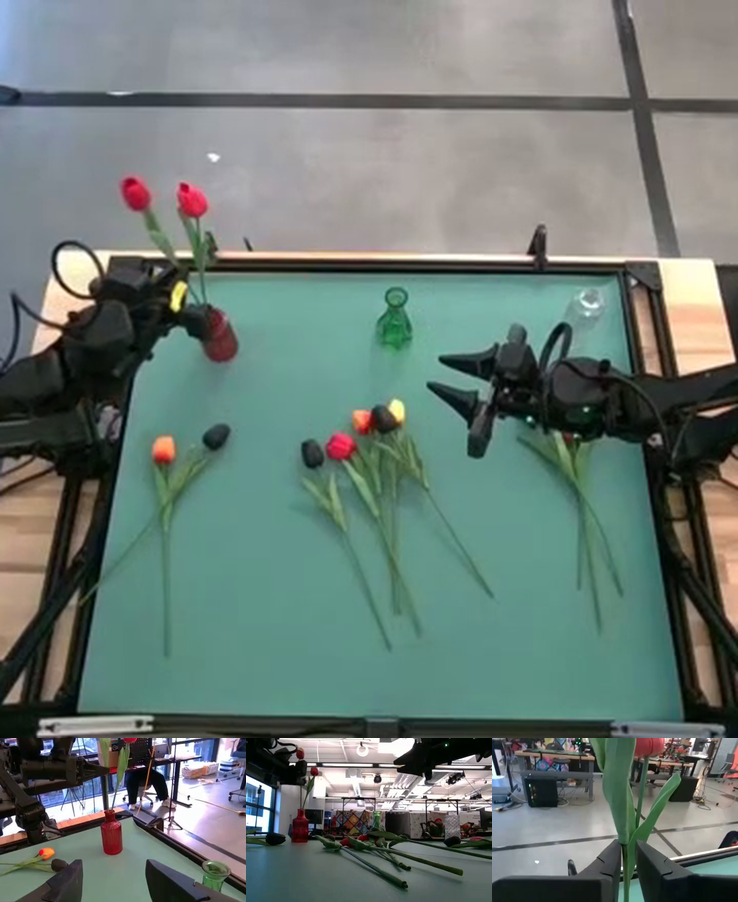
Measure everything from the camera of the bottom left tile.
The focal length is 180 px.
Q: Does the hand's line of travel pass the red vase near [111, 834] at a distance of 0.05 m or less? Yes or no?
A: no
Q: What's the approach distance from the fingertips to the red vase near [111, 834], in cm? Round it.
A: 37 cm
